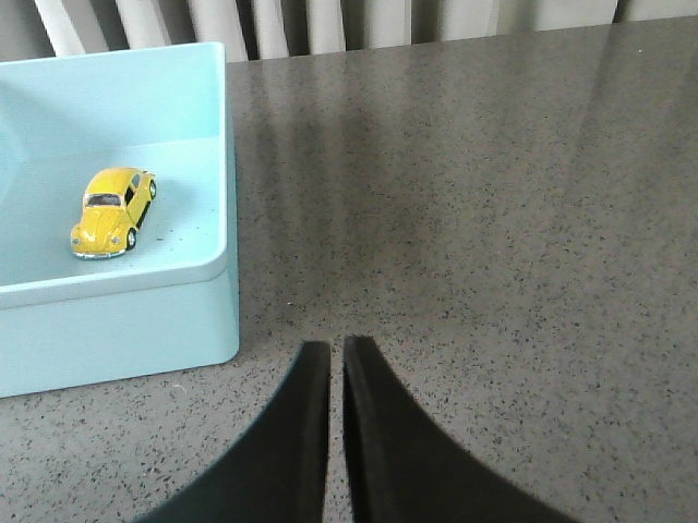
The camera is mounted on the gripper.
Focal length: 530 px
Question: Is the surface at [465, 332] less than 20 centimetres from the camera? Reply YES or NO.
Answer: NO

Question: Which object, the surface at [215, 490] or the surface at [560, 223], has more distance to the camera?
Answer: Checking the surface at [215, 490] against the surface at [560, 223], the farther from the camera turns out to be the surface at [560, 223].

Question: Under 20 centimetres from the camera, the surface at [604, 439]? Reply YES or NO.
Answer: NO

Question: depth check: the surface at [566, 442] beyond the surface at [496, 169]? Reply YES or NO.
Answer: NO

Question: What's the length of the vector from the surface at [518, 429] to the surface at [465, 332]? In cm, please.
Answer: The distance from the surface at [518, 429] to the surface at [465, 332] is 7.5 centimetres.

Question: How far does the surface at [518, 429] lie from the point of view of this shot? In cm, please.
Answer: The distance from the camera to the surface at [518, 429] comes out to 32.1 centimetres.

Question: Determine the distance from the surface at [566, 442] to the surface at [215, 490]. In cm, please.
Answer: The direct distance between the surface at [566, 442] and the surface at [215, 490] works out to 30.1 centimetres.

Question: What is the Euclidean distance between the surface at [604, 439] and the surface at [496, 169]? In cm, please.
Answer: The real-world distance between the surface at [604, 439] and the surface at [496, 169] is approximately 27.4 centimetres.

